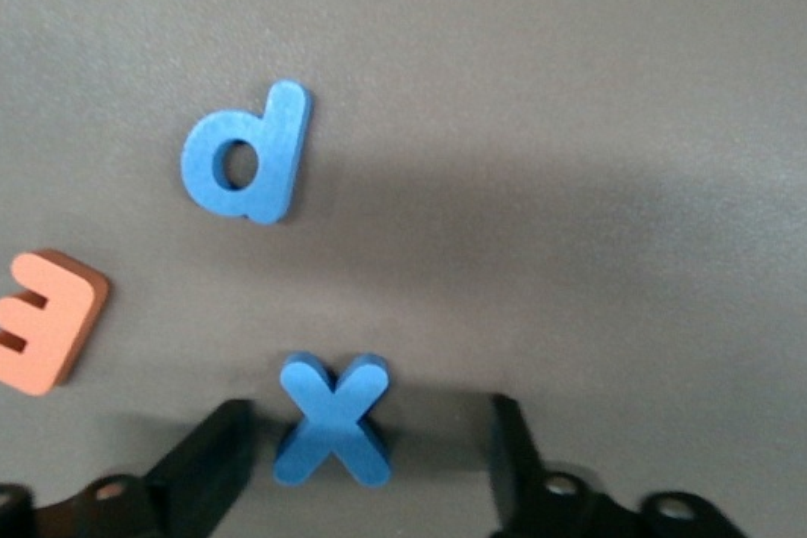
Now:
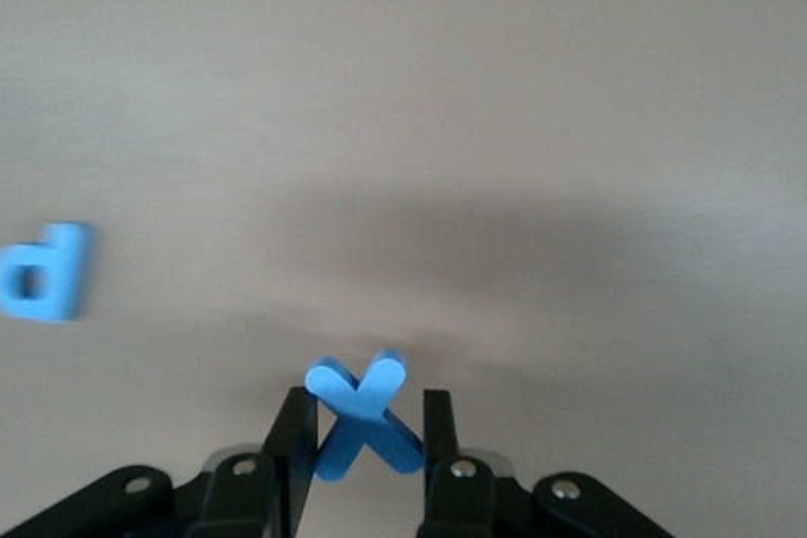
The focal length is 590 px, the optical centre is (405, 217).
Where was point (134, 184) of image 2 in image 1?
[371, 38]
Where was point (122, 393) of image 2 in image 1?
[342, 323]
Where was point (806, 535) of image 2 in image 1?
out of view
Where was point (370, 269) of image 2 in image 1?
[678, 163]
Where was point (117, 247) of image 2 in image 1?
[345, 126]
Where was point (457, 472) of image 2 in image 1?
on the gripper
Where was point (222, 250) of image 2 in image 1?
[485, 133]
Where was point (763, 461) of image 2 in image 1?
out of view
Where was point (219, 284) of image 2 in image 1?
[479, 178]
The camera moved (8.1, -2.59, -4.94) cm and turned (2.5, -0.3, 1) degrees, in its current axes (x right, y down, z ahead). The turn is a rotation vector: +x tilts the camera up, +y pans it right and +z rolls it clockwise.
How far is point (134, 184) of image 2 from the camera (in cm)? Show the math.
In image 1: (371, 38)
Lens distortion: small
With the camera's turn undone = (371, 38) rotated by (-2.5, 0.3, -1) degrees = (372, 66)
Parallax in x = 372 − 134 = 238 px
Pixels from centre = 372 − 405 = -33 px
Depth = (focal length × move right − pixels from centre × move ahead) / parallax = (590 × 8.1 − (-33) × (-4.94)) / 238 = (4779 − 163.02) / 238 = 4615.98 / 238 = 19.4 cm
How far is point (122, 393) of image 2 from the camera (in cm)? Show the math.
In image 1: (342, 323)
Lens distortion: small
With the camera's turn undone = (342, 323) rotated by (-2.5, 0.3, -1) degrees = (347, 351)
Parallax in x = 347 − 122 = 225 px
Pixels from centre = 347 − 405 = -58 px
Depth = (focal length × move right − pixels from centre × move ahead) / parallax = (590 × 8.1 − (-58) × (-4.94)) / 225 = (4779 − 286.52) / 225 = 4492.48 / 225 = 20.0 cm
